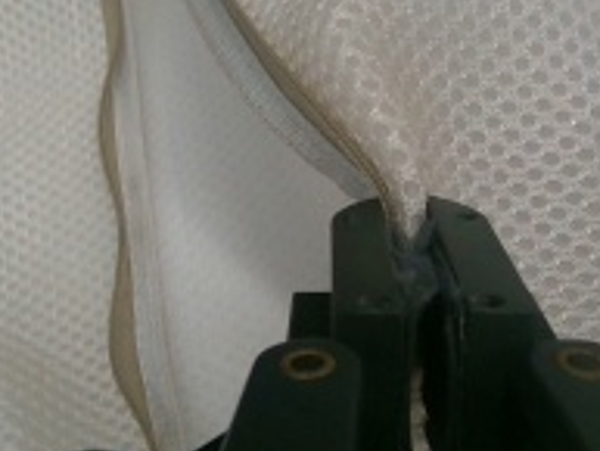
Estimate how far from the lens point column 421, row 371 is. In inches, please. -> about 3.6 in
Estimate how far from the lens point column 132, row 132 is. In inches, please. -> about 7.7 in
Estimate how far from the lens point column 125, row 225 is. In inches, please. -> about 7.4 in
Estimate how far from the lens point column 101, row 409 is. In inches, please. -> about 6.7 in
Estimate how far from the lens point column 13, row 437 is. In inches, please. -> about 6.6 in
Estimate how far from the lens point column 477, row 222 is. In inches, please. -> about 4.1 in
